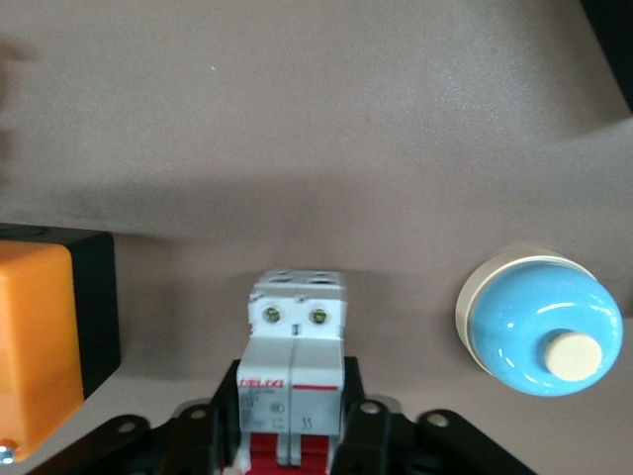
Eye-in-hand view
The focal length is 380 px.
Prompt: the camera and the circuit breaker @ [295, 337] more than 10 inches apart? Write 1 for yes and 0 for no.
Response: 0

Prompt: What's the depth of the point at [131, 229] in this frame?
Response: Its depth is about 7.4 inches.

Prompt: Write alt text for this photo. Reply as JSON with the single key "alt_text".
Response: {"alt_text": "A white and red circuit breaker between black gripper fingers on a grey surface, with a shiny blue dome-shaped object to the right and an orange and black object to the left."}

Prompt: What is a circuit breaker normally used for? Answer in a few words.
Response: Cutting power during an electrical fault

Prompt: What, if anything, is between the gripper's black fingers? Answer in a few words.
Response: A white and red circuit breaker

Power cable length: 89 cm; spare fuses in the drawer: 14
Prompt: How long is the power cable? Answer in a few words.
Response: 89 cm

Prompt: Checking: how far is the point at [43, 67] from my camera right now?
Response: 6.8 inches or so.

